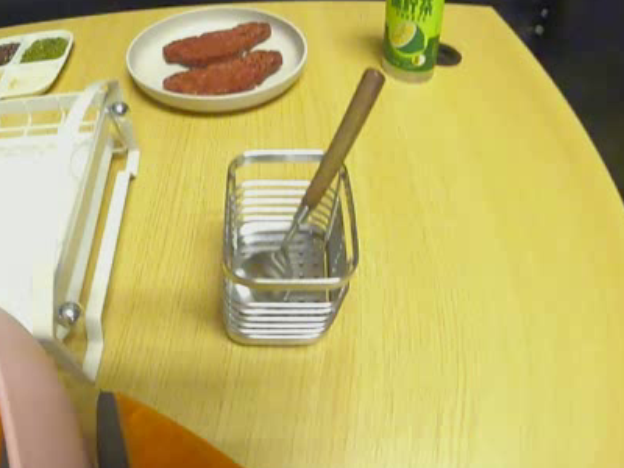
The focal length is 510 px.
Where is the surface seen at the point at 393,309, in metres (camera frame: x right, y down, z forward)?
(0.061, 0.059, 0.356)

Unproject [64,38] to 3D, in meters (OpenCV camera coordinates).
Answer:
(-0.293, -0.289, 0.546)

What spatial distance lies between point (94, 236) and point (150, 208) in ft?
0.177

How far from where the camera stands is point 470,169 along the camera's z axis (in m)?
0.447

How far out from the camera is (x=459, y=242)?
15.59 inches

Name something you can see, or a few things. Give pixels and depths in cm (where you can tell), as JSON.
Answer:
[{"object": "wooden handle", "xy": [329, 161], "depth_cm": 30.5}, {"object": "wooden table", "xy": [496, 284], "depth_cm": 37.3}, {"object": "small metal wire basket", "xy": [303, 253]}]

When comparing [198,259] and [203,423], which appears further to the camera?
[198,259]

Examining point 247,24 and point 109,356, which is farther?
point 247,24

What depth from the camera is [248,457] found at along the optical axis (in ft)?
0.927

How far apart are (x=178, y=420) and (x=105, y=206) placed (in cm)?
21.0

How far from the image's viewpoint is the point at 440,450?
292mm

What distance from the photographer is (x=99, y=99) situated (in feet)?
1.045

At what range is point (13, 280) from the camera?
342 millimetres

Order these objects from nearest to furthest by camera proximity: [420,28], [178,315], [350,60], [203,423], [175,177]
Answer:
[203,423]
[178,315]
[175,177]
[420,28]
[350,60]

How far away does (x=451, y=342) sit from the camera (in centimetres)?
34.2

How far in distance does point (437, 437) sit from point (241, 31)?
49.5 cm

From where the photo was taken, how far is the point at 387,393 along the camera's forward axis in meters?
0.316

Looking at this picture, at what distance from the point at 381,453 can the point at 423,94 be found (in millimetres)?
384
